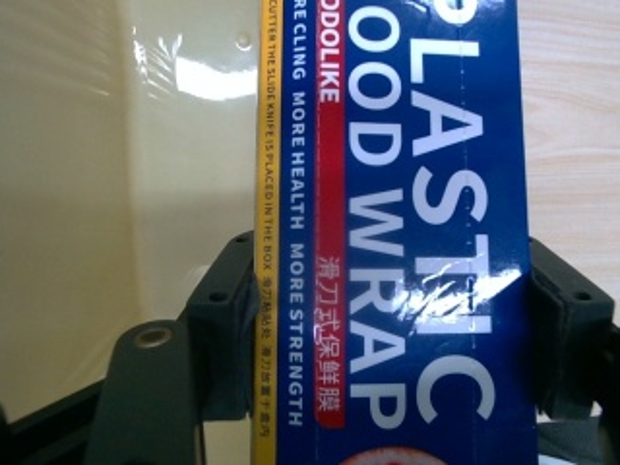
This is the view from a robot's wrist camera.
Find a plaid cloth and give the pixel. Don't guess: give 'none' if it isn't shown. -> none
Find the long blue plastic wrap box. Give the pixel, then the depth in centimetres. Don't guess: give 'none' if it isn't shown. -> (392, 223), 8 centimetres
